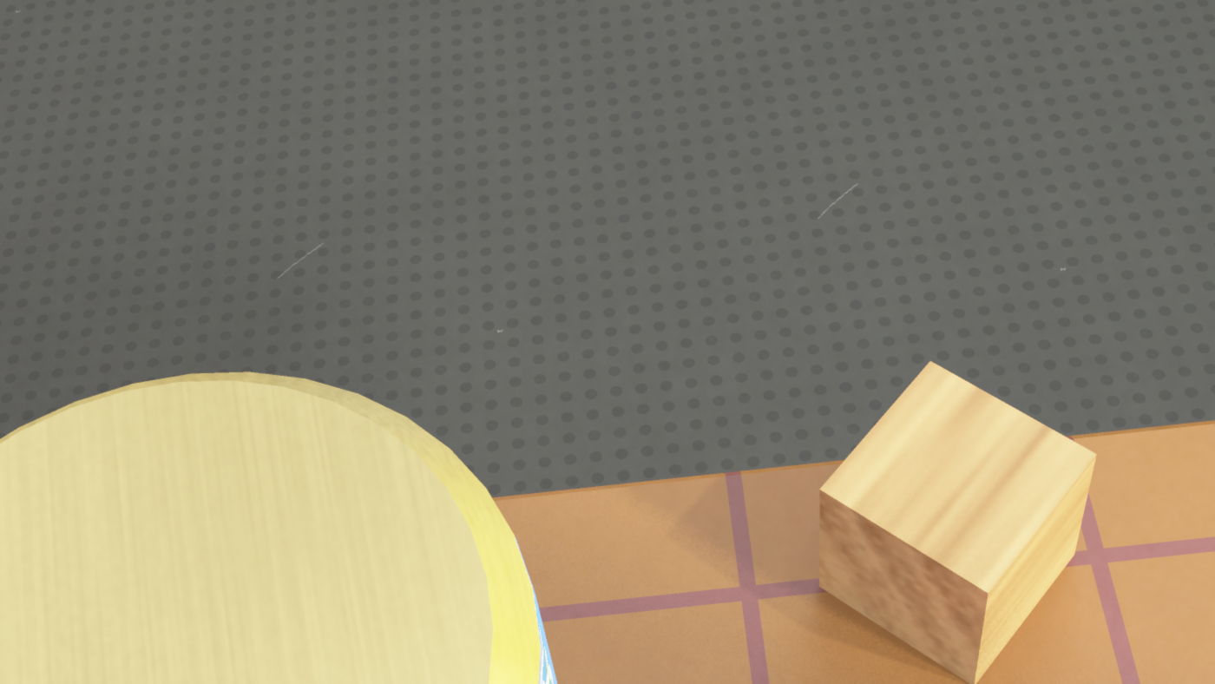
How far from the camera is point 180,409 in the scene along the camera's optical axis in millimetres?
192

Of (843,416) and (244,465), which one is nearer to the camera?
(244,465)

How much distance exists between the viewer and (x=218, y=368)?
3.780ft

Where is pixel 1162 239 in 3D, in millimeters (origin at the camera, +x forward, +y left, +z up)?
(1147, -348, 64)

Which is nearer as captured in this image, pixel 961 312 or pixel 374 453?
pixel 374 453

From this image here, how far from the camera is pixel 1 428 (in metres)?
1.139

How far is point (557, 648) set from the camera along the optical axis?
295 mm

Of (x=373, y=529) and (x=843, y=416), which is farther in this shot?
(x=843, y=416)

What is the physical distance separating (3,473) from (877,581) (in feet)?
0.463

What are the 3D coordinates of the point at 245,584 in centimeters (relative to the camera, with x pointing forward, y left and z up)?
(17.8, 3.5, -2.4)

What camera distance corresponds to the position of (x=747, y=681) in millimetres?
288

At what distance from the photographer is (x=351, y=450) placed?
0.187 m

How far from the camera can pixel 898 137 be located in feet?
3.997

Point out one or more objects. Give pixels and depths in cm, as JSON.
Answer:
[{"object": "block", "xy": [952, 520], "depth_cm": 26.8}]

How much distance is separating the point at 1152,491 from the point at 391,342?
88.0 cm

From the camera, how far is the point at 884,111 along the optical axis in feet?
4.047

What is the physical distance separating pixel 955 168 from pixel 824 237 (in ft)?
0.338

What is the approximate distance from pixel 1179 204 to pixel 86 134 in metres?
0.744
